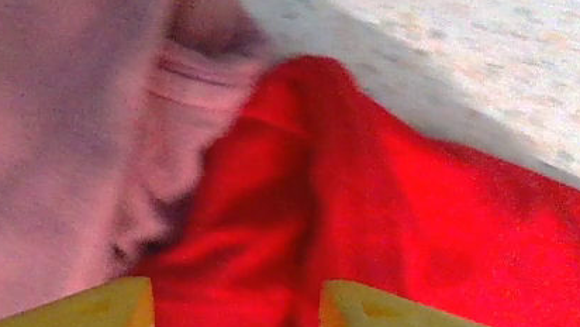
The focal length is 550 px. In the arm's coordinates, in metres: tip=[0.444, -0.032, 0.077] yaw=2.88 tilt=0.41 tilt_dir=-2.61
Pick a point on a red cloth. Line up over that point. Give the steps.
Red cloth: at (320, 189)
Spot straight below the gripper: (188, 223)
Gap right in the picture ≈ 0.028 m
Gap up in the picture ≈ 0.010 m
Picture right, in the arm's axes = (cos(yaw), sin(yaw)) = (cos(2.88), sin(2.88)) = (-0.966, 0.259)
Picture up, in the arm's axes = (-sin(yaw), cos(yaw)) = (-0.259, -0.966)
Move = gap right × picture right + gap up × picture up = 0.028 × (-0.966, 0.259) + 0.010 × (-0.259, -0.966) = (-0.030, -0.002) m
Target = tip + move = (0.444, -0.032) + (-0.030, -0.002) = (0.414, -0.034) m
Distance to move = √((-0.030)² + (-0.002)²) = 0.030 m
Lined up already (within 0.02 m)? 0.030 ≥ 0.02, so no
